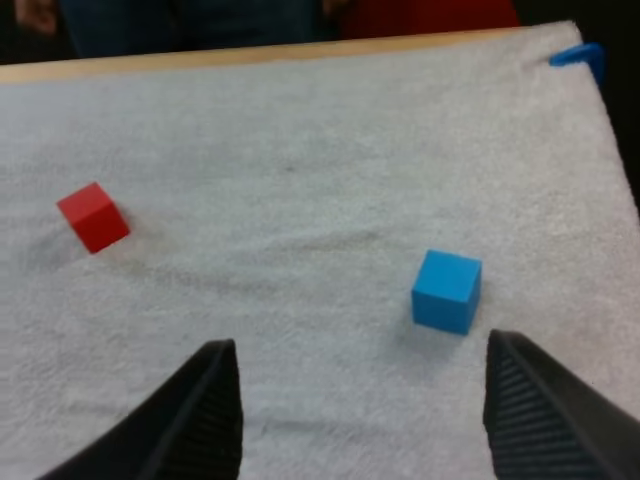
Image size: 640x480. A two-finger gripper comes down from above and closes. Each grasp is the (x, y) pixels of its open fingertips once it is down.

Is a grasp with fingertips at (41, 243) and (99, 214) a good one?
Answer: No

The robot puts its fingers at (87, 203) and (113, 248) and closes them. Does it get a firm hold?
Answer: Yes

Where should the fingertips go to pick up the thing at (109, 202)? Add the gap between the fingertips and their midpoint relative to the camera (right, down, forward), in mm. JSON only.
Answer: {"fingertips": [[66, 243], [128, 209]], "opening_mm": 61, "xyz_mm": [-208, -21, 557]}

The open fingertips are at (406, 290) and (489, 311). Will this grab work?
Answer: Yes

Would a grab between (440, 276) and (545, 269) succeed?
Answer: No

